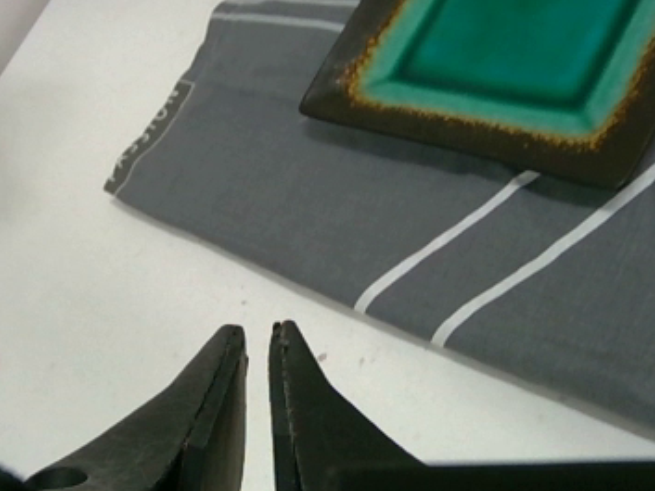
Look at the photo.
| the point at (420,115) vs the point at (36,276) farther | the point at (36,276) |
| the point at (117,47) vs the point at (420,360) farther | the point at (117,47) |
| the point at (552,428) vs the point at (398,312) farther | the point at (398,312) |
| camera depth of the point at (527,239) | 36.2 cm |
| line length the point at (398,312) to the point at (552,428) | 9.2 cm |
